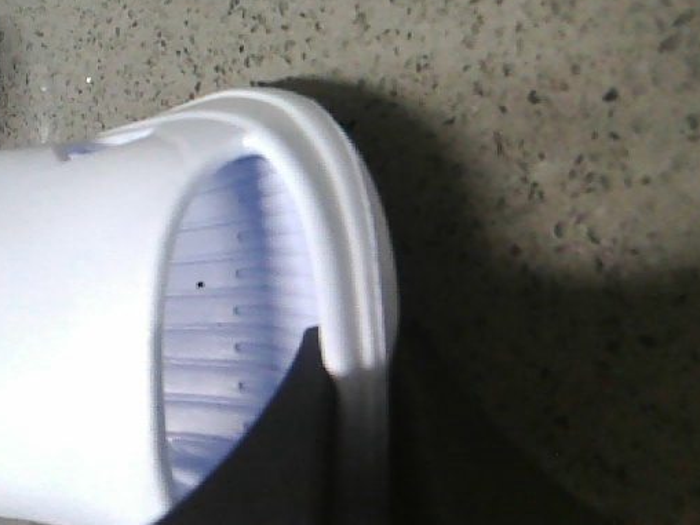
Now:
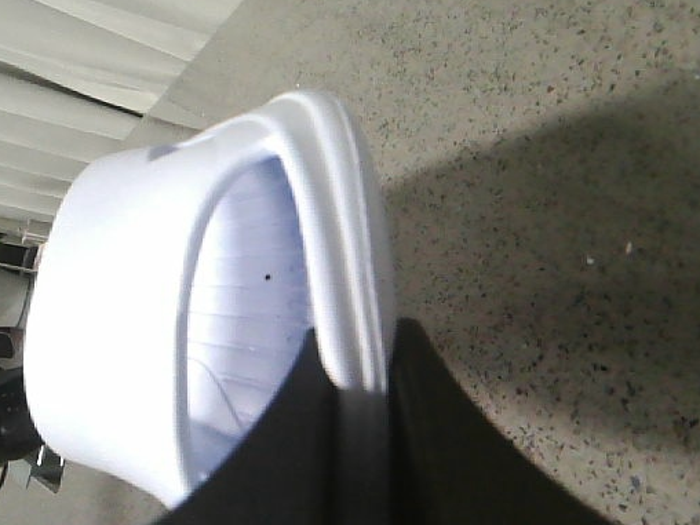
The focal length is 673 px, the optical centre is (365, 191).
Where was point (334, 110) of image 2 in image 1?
moved
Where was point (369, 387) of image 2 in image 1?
moved
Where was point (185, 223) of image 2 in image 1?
moved
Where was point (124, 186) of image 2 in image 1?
moved
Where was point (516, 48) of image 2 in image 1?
out of view
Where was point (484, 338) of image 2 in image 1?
[139, 76]
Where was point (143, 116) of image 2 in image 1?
out of view
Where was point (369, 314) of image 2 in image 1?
moved
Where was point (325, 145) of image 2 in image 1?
moved
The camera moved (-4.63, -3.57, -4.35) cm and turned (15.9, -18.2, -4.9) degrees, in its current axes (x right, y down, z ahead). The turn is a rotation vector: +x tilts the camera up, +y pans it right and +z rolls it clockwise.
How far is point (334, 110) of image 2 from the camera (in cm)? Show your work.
Same point in image 1: it moved, so can't triangulate
Estimated depth ≈ 11.8 cm
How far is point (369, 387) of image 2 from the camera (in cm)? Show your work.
Same point in image 1: it moved, so can't triangulate
Estimated depth ≈ 9.2 cm
